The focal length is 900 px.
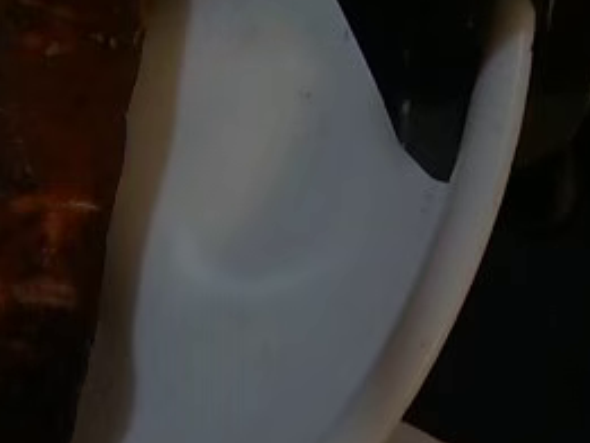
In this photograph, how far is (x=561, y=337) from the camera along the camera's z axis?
25.16 inches

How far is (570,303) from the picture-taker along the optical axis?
63.9cm

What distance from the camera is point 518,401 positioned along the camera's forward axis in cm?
64.3

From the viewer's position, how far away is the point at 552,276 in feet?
2.105

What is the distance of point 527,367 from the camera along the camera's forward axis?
25.31 inches

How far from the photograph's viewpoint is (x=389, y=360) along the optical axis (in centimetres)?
7.5

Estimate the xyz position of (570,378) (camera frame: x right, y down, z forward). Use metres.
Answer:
(0.202, 0.116, 0.637)

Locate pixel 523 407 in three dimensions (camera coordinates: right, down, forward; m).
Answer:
(0.168, 0.138, 0.642)

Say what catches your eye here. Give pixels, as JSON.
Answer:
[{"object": "carrot", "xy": [44, 161]}]

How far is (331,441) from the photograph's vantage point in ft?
0.249

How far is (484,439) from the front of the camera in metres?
0.647
